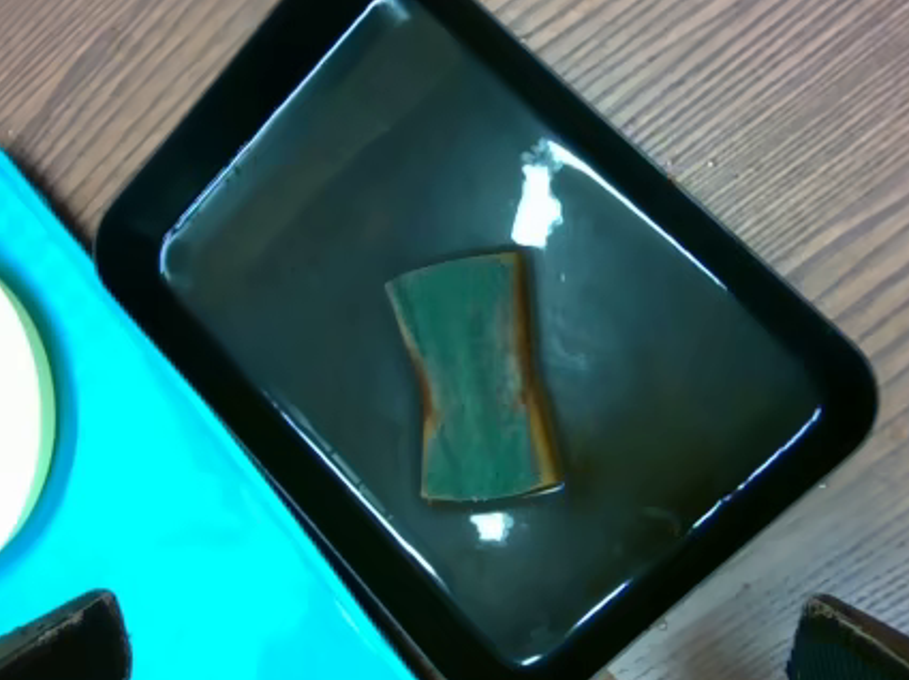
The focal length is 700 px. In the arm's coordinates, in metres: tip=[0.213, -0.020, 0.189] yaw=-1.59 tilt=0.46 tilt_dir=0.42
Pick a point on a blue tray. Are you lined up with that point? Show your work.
Blue tray: pixel (204, 572)
Where the gripper would land: (553, 458)
Error right in the picture ≈ -0.164 m
Error up in the picture ≈ -0.062 m
Picture right, in the arm's axes = (cos(yaw), sin(yaw)) = (cos(-1.59), sin(-1.59)) = (-0.019, -1.000)
Picture up, in the arm's axes = (-sin(yaw), cos(yaw)) = (1.000, -0.019)
Move = error right × picture right + error up × picture up = -0.164 × (-0.019, -1.000) + (-0.062) × (1.000, -0.019) = (-0.059, 0.165) m
New position = tip + move = (0.213, -0.020) + (-0.059, 0.165) = (0.154, 0.145) m
Distance to move = √((-0.059)² + 0.165²) = 0.175 m
Lined up (within 0.02 m)? 0.175 ≥ 0.02, so no
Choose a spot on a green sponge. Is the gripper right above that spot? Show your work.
Green sponge: pixel (475, 379)
Where the gripper would land: (553, 458)
Error right in the picture ≈ -0.030 m
Error up in the picture ≈ 0.031 m
Picture right, in the arm's axes = (cos(yaw), sin(yaw)) = (cos(-1.59), sin(-1.59)) = (-0.019, -1.000)
Picture up, in the arm's axes = (-sin(yaw), cos(yaw)) = (1.000, -0.019)
Move = error right × picture right + error up × picture up = -0.030 × (-0.019, -1.000) + 0.031 × (1.000, -0.019) = (0.032, 0.029) m
New position = tip + move = (0.213, -0.020) + (0.032, 0.029) = (0.245, 0.009) m
Distance to move = √(0.032² + 0.029²) = 0.043 m
Lined up (within 0.02 m)? 0.043 ≥ 0.02, so no
